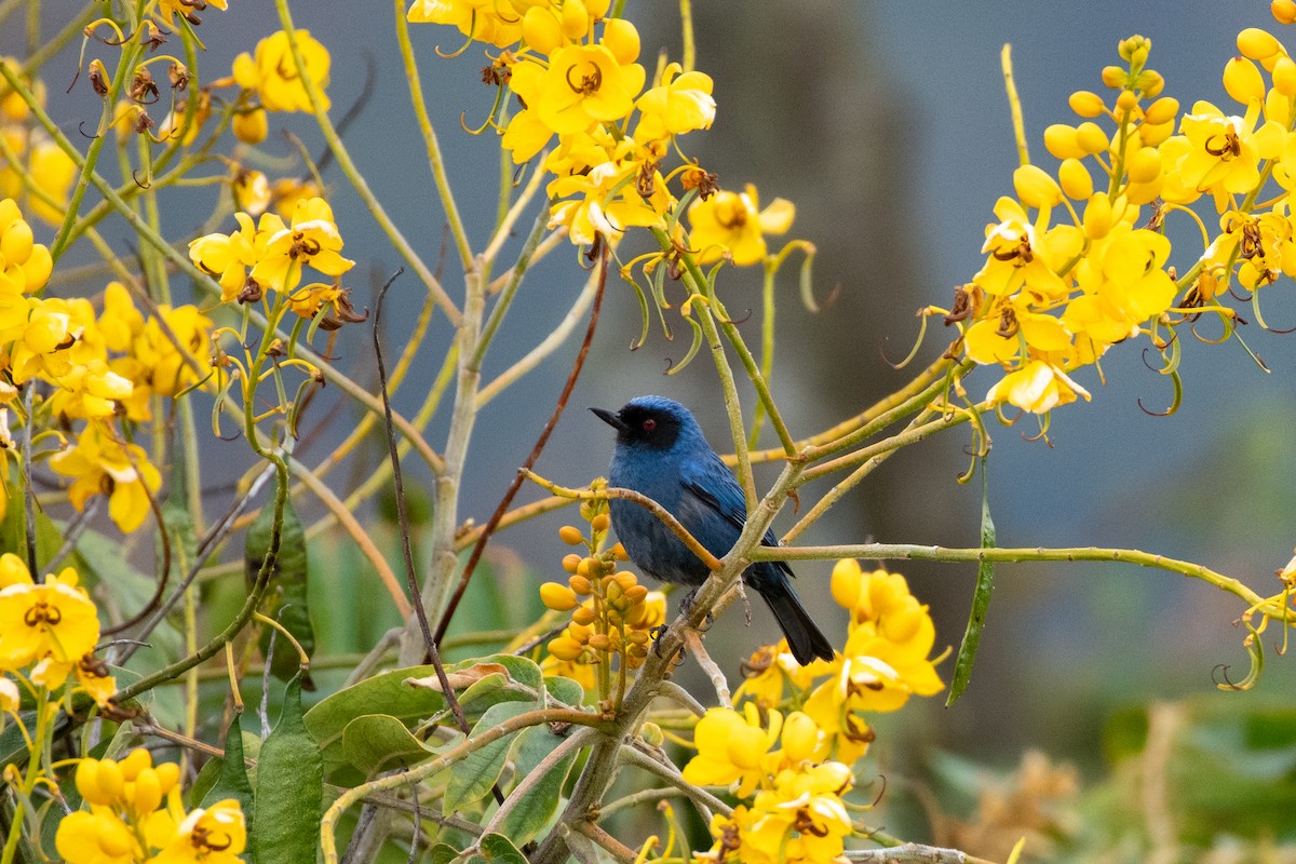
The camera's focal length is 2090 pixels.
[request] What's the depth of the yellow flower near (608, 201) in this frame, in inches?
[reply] The z-distance from the camera to the yellow flower near (608, 201) is 27.3 inches.
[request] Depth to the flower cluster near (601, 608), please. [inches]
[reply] The flower cluster near (601, 608) sits 31.1 inches from the camera.
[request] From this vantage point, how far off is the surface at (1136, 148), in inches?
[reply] In this image, the depth of the surface at (1136, 148) is roughly 27.4 inches.
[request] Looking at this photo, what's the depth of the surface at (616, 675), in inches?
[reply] The estimated depth of the surface at (616, 675) from the camera is 31.9 inches.
